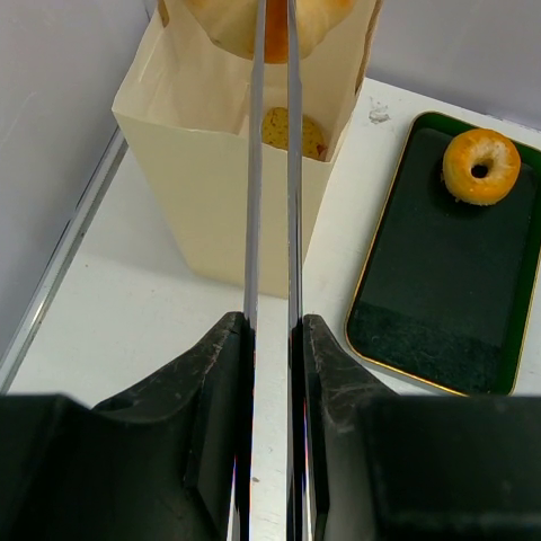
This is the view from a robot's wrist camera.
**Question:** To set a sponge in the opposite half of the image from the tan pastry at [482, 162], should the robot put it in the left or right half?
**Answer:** left

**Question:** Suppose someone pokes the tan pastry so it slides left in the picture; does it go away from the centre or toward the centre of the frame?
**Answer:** toward the centre

